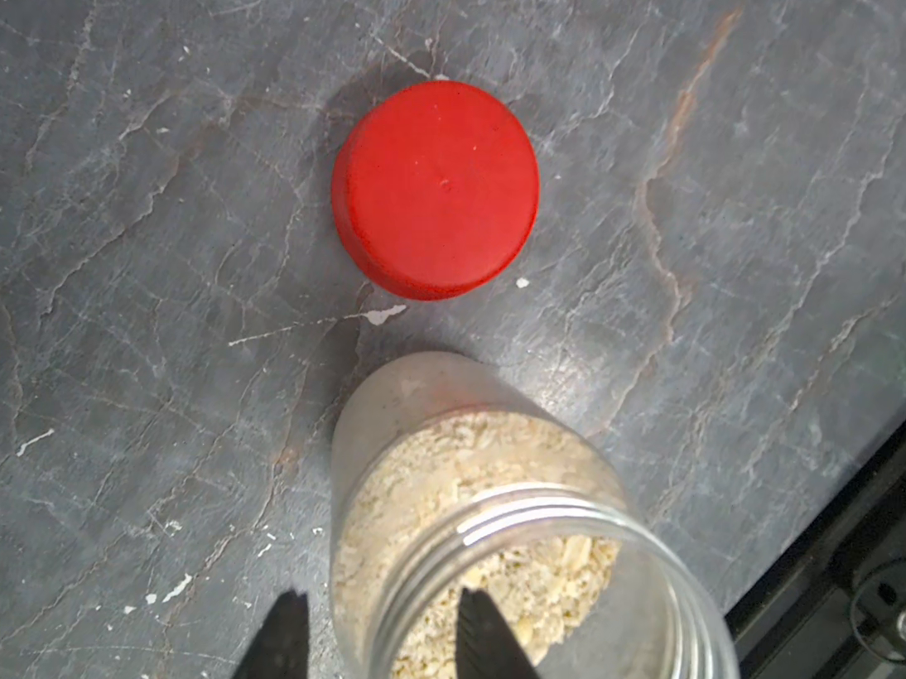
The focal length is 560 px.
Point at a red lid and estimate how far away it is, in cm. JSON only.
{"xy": [437, 170], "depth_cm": 18.0}
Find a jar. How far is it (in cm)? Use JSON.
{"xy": [448, 498], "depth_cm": 11.0}
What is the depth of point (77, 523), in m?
0.206
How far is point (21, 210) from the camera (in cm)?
19.7
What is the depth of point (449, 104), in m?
0.179
